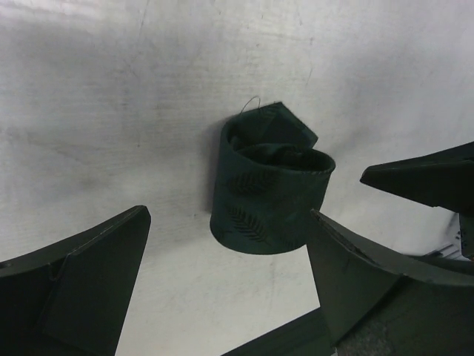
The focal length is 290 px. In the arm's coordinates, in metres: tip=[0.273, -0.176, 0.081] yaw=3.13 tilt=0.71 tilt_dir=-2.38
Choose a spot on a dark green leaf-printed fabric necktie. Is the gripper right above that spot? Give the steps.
Dark green leaf-printed fabric necktie: pixel (272, 178)
Spot straight below the gripper: (177, 171)
Error right in the image ≈ 0.040 m
Error up in the image ≈ 0.006 m, ignoring height (the point only appears below the landing spot because of the viewpoint)
Image right, in the arm's axes = (cos(yaw), sin(yaw)) = (cos(3.13), sin(3.13)) = (-1.000, 0.012)
Image up, in the arm's axes = (-sin(yaw), cos(yaw)) = (-0.012, -1.000)
Move = error right · image right + error up · image up = 0.040 · (-1.000, 0.012) + 0.006 · (-0.012, -1.000) = (-0.040, -0.006) m
New position = tip + move = (0.273, -0.176) + (-0.040, -0.006) = (0.233, -0.182) m
Distance to move = √((-0.040)² + (-0.006)²) = 0.040 m
Lined up (within 0.02 m)? 0.040 ≥ 0.02, so no
